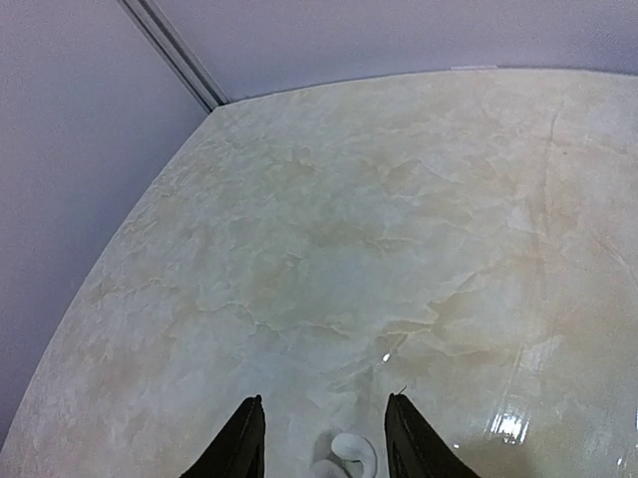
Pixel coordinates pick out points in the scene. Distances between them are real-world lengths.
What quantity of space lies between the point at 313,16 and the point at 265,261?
0.25 meters

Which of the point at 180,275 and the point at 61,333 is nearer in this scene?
the point at 180,275

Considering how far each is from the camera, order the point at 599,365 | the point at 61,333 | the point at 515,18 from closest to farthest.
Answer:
the point at 599,365, the point at 515,18, the point at 61,333

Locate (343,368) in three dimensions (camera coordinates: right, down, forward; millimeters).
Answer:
(10, 60, 147)

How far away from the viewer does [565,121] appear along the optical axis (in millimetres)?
165

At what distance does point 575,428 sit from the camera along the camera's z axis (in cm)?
8.5

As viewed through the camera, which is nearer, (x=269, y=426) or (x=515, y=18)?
(x=269, y=426)

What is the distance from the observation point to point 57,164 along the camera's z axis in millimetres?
336

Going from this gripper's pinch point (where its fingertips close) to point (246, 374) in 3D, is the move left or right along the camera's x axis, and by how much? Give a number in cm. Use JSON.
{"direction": "left", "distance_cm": 4.0}

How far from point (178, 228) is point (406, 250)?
8.40 inches

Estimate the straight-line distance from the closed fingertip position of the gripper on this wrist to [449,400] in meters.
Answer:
0.06

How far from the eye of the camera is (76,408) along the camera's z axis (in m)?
0.22

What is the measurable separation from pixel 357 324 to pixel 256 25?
1.120 ft

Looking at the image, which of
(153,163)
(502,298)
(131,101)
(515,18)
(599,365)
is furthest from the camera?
(153,163)

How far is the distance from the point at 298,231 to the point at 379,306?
0.08 meters

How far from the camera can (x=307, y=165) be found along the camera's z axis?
0.26 metres

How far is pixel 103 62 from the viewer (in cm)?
35.4

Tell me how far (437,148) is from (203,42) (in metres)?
0.36

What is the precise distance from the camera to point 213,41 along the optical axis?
380 millimetres

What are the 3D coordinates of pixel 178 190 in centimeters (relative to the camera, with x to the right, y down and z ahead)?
(-15.3, -5.0, 34.4)

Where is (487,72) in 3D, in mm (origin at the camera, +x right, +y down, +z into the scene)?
(132, -131, 225)

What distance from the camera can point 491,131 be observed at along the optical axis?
188 millimetres

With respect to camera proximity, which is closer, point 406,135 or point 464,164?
point 464,164

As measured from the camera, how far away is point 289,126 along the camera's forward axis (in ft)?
1.01

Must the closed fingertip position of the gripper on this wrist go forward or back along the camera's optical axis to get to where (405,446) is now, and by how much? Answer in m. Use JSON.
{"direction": "back", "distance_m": 0.023}

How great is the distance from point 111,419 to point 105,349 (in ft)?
0.24

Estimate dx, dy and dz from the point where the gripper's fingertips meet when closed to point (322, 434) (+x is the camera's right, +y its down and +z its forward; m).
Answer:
(0.000, 0.033, 0.038)
